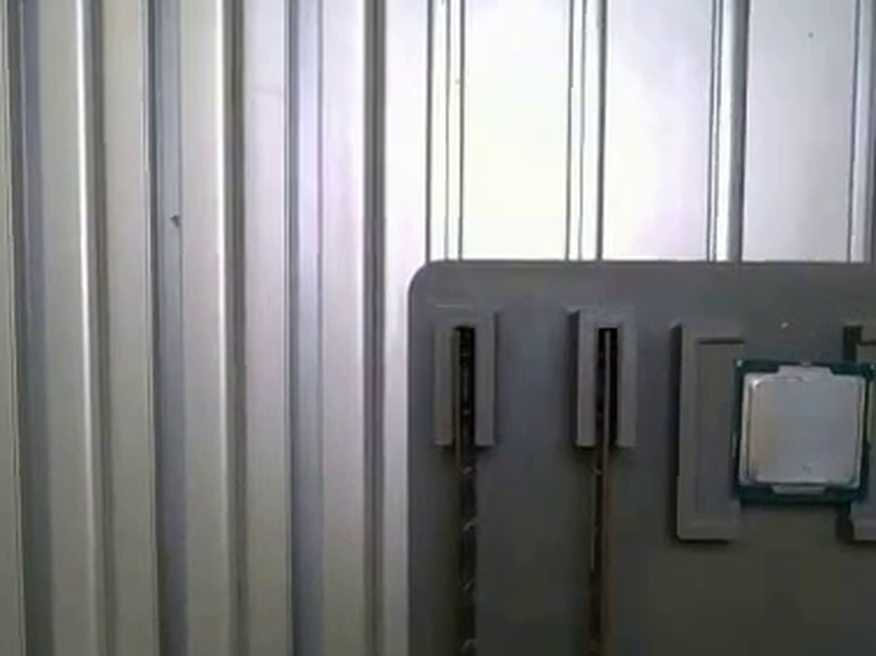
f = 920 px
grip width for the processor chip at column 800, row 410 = 3.4cm
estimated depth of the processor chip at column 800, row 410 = 23.8cm
